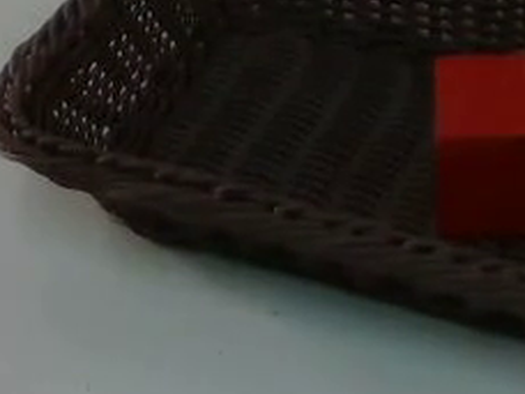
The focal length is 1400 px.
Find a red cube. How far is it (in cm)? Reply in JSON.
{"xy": [503, 132], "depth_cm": 50.0}
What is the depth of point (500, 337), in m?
0.517
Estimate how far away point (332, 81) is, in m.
0.603
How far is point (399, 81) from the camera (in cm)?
60.0
